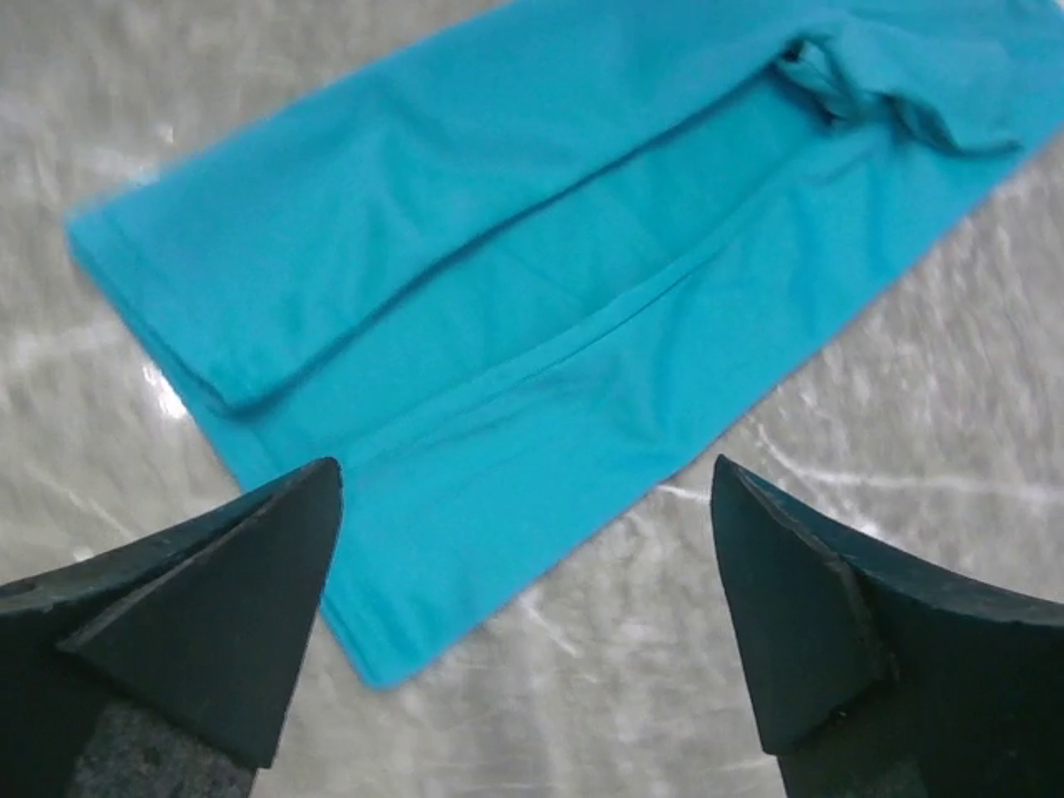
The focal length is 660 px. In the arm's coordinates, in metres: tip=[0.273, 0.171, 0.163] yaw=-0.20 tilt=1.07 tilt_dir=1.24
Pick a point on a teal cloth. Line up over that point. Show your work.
Teal cloth: at (504, 270)
Going straight down, the gripper lands at: (457, 494)
Offset right in the picture ≈ 0.019 m
Offset up in the picture ≈ 0.107 m
Picture right, in the arm's axes = (cos(yaw), sin(yaw)) = (cos(-0.20), sin(-0.20)) = (0.980, -0.199)
Picture up, in the arm's axes = (-sin(yaw), cos(yaw)) = (0.199, 0.980)
Move = offset right × picture right + offset up × picture up = 0.019 × (0.980, -0.199) + 0.107 × (0.199, 0.980) = (0.040, 0.101) m
New position = tip + move = (0.273, 0.171) + (0.040, 0.101) = (0.313, 0.272) m
Distance to move = √(0.040² + 0.101²) = 0.109 m
Lined up to begin with (within 0.02 m)? 0.109 ≥ 0.02, so no
